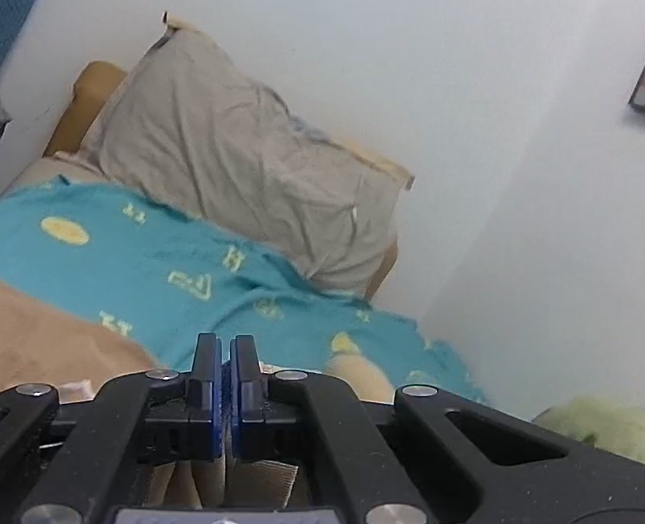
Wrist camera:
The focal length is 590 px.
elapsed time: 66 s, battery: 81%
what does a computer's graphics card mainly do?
renders images for the display
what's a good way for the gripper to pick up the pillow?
pinch a corner or loose edge and lift slowly
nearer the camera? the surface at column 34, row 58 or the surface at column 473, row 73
The surface at column 34, row 58.
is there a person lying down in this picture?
no, nobody's there
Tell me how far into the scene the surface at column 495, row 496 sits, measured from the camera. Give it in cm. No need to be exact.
About 7 cm.
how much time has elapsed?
66 seconds have elapsed.
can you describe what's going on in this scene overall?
it's a tilted view of a bed against pale walls, with a wrinkled grey pillow propped up and a teal cloth with yellow patterns spread out in front of it. a black gripper with its jaws nearly closed fills the bottom of the view.
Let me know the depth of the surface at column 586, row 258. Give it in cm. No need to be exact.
About 124 cm.
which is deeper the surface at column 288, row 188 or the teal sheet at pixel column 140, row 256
The surface at column 288, row 188.
